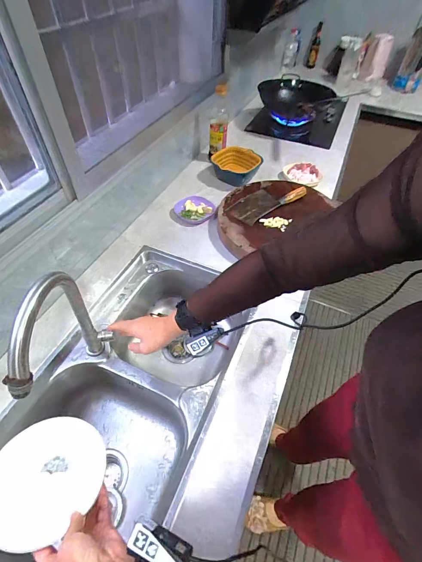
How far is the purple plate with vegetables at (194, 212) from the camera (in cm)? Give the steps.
Opposite edges: (172, 209), (215, 209)
True size ≈ 14.6 cm
Size in pixels = 215 - 172 = 43 px
Focal length ≈ 290 px
Distance = focal length × true size / size in pixels = 290 × 14.6 / 43 = 98.5 cm
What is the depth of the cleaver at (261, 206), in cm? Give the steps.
Opposite edges: (240, 221), (303, 186)
True size ≈ 23.1 cm
Size in pixels = √((303 - 240)² + (221 - 186)²) = 72 px
Distance = focal length × true size / size in pixels = 290 × 23.1 / 72 = 93.0 cm
